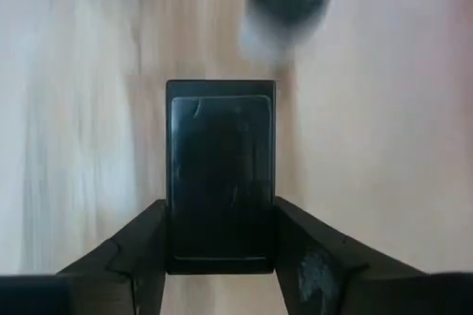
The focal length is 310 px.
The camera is 14.6 centimeters above the table.
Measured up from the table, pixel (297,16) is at 3.6 centimeters.
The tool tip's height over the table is 3.6 centimeters.
